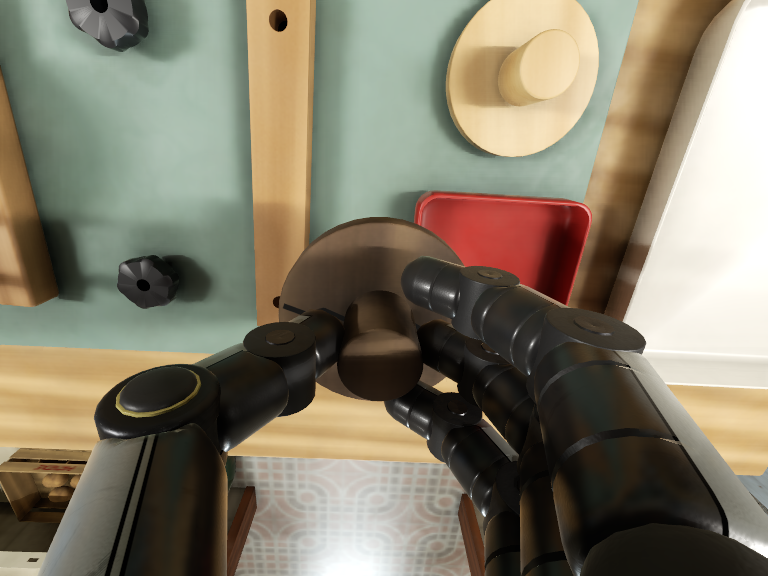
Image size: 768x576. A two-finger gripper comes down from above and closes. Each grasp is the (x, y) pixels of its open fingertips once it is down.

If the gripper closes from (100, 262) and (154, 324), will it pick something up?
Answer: No

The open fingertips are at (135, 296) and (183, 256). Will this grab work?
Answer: Yes

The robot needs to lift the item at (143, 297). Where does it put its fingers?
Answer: [[129, 244], [184, 307]]

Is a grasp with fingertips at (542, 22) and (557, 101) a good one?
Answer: Yes

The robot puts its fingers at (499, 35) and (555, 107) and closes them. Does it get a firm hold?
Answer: Yes

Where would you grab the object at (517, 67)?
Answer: [[517, 25], [536, 119]]

